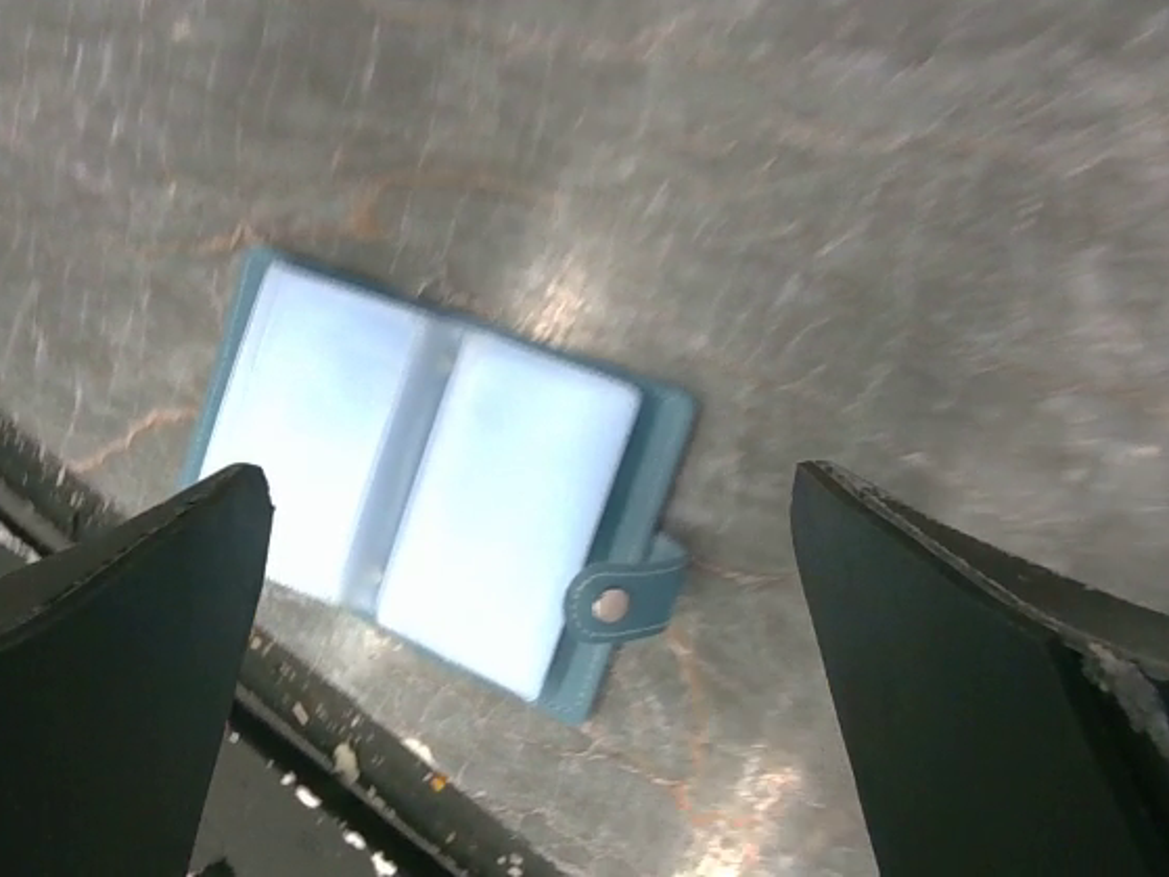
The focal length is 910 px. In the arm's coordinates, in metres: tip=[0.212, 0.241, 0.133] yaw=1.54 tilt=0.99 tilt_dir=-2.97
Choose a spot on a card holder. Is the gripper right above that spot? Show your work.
Card holder: at (471, 457)
Where the gripper would land: (654, 465)
Error right in the image ≈ -0.055 m
Error up in the image ≈ 0.002 m
Image right, in the arm's axes = (cos(yaw), sin(yaw)) = (cos(1.54), sin(1.54)) = (0.031, 1.000)
Image up, in the arm's axes = (-sin(yaw), cos(yaw)) = (-1.000, 0.031)
Move = error right · image right + error up · image up = -0.055 · (0.031, 1.000) + 0.002 · (-1.000, 0.031) = (-0.004, -0.055) m
New position = tip + move = (0.212, 0.241) + (-0.004, -0.055) = (0.208, 0.186) m
Length of the move = √((-0.004)² + (-0.055)²) = 0.055 m
Lined up (within 0.02 m)? 0.055 ≥ 0.02, so no
